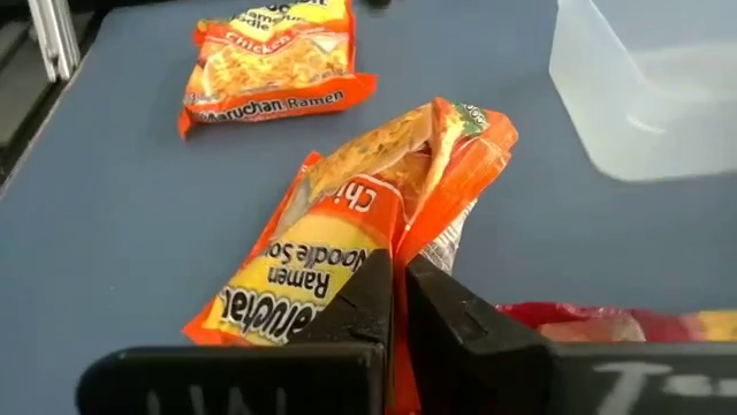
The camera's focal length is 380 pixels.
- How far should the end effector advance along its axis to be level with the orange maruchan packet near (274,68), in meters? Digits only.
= 0.160
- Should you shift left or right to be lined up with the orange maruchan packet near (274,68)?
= left
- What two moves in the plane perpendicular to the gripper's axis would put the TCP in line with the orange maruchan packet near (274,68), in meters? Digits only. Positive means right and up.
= -0.069, 0.053
